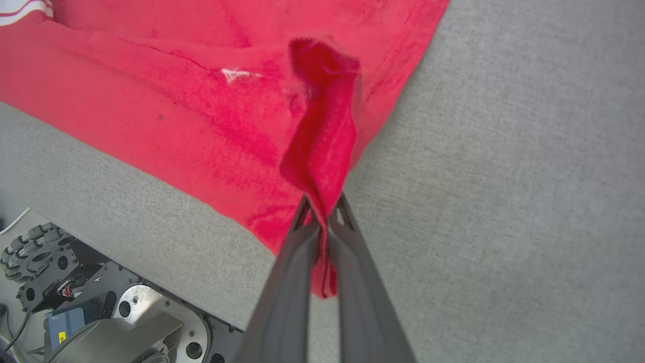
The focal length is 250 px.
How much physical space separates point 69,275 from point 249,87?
53.2cm

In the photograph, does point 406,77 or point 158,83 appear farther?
point 158,83

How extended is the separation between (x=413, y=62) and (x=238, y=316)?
21.3 centimetres

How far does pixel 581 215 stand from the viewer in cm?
13.9

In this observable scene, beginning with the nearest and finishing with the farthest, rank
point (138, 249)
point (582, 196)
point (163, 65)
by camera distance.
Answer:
point (582, 196)
point (163, 65)
point (138, 249)

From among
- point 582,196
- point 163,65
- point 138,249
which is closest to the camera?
point 582,196

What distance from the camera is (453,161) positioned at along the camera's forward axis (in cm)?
14.8

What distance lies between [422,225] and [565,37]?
148 mm

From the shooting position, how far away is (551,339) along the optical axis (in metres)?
0.140

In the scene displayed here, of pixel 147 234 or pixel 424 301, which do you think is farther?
pixel 147 234

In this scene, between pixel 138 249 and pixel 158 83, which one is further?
pixel 138 249

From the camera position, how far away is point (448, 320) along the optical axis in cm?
15.1

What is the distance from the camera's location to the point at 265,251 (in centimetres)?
16.8

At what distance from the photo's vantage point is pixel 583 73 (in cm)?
14.1

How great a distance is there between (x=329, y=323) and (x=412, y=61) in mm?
177

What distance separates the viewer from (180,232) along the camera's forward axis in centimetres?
18.2

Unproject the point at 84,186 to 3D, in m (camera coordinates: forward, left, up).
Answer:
(0.198, 0.197, -0.006)

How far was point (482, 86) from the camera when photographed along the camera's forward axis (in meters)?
0.147

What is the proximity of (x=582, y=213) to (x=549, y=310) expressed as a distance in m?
0.062

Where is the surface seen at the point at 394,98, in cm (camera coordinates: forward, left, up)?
(14.9, -4.5, 4.9)

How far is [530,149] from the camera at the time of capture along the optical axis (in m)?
0.143

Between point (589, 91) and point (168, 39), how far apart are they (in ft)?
0.920

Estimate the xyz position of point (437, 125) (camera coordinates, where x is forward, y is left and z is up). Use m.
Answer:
(0.150, -0.071, 0.033)
